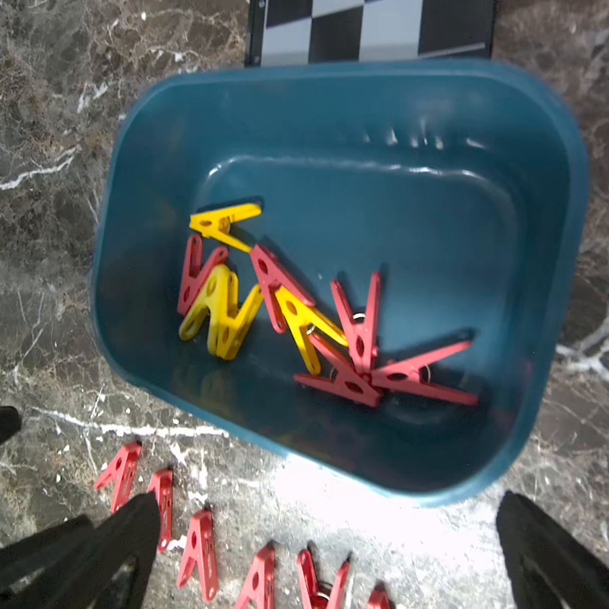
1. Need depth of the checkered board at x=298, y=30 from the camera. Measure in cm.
About 20.2 centimetres.
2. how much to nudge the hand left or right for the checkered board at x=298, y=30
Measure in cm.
1.8 centimetres to the left.
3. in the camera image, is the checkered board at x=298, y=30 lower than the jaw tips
No.
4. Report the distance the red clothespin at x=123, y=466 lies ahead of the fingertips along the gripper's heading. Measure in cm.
About 13.2 centimetres.
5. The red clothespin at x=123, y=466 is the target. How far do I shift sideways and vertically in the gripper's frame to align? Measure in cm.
16.5 centimetres to the left, then 13.9 centimetres down.
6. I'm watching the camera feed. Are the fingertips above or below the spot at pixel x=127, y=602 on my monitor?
Above.
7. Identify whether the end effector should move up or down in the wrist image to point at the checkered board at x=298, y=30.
Up.
